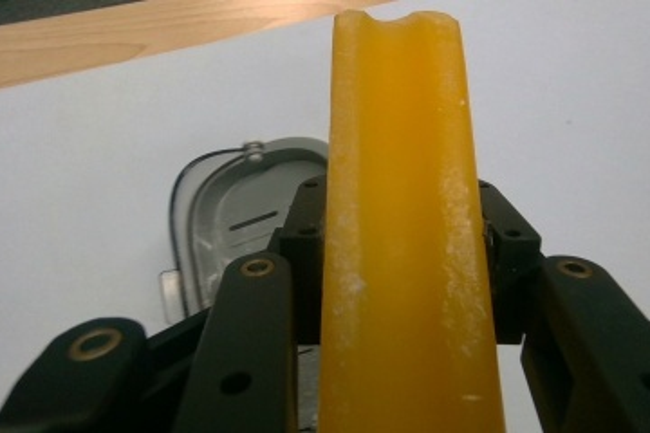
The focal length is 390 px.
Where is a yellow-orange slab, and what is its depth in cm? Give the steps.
Location: (405, 181)
Opposite edges: (325, 222), (482, 222)
Apparent span = 482 - 325 = 157 px
Real span ≈ 3.2 cm
Depth = focal length * real span / apparent span = 390 * 3.2 / 157 = 7.9 cm
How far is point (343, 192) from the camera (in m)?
0.081
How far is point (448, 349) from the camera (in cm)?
7.0
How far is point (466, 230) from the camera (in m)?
0.078
